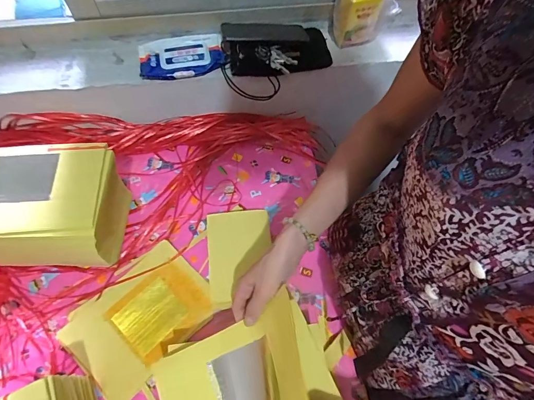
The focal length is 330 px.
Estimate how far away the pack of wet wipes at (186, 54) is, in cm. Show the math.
Endpoints: (139, 62), (223, 52)
Real span ~ 16.9 cm
Apparent span = sqrt((223 - 139)**2 + (62 - 52)**2) = 85 px
Depth = focal length * real span / apparent span = 330 * 16.9 / 85 = 65.6 cm
